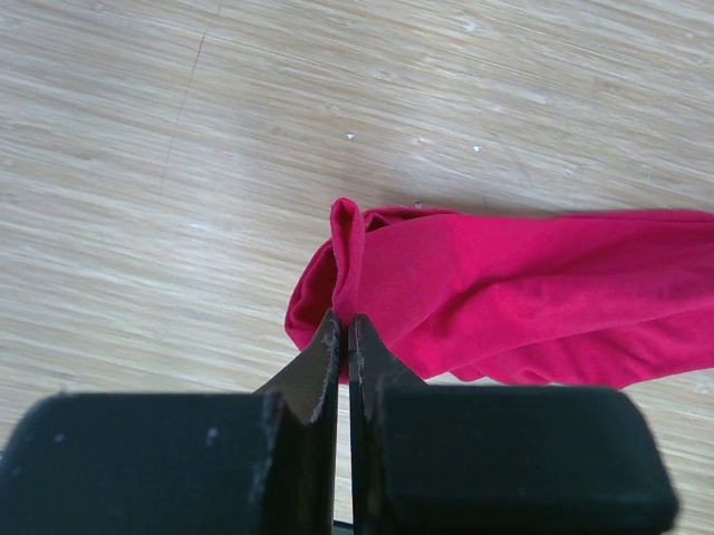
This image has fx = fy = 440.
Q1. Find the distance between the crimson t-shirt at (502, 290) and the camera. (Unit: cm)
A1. 28.0 cm

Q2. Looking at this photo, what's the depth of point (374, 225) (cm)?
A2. 28.0 cm

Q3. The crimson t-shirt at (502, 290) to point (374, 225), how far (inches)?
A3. 3.6 in

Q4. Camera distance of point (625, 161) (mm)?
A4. 283 mm

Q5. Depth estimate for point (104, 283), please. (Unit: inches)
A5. 12.0 in

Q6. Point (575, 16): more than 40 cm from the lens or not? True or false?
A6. false

